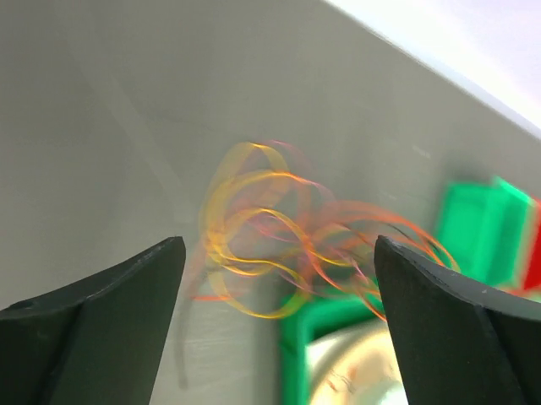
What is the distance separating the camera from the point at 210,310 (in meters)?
0.343

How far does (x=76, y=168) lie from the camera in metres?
0.271

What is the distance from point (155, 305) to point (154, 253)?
0.061 feet

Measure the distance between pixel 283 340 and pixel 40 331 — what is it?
35.9 cm

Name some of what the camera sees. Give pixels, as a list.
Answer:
- cables (254, 211)

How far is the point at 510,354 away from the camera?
6.1 centimetres

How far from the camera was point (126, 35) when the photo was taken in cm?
27.9

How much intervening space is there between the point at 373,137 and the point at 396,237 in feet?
0.494

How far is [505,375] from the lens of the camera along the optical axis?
63mm

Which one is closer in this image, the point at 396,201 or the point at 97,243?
the point at 97,243

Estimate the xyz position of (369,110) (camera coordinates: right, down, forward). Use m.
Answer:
(0.123, -0.120, 0.425)

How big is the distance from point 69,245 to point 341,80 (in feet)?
1.103

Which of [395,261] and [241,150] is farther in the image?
[241,150]

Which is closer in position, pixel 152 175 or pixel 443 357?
pixel 443 357

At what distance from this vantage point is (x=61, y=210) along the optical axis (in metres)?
0.268

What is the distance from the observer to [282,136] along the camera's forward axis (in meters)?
0.364

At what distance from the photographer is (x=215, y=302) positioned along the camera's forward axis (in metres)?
0.346

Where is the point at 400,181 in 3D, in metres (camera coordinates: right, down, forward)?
(0.178, -0.030, 0.468)
